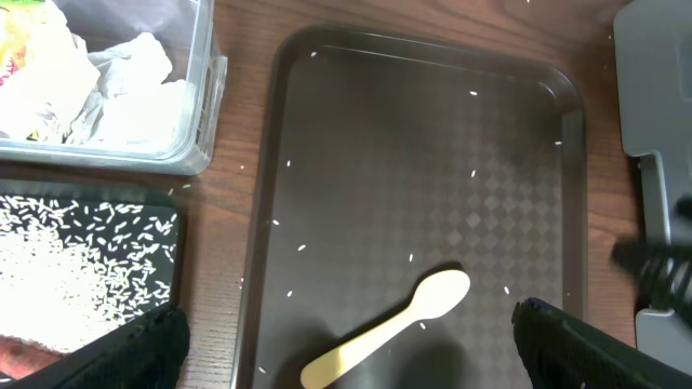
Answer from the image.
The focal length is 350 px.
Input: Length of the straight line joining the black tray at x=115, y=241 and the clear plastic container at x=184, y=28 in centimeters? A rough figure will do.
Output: 18 centimetres
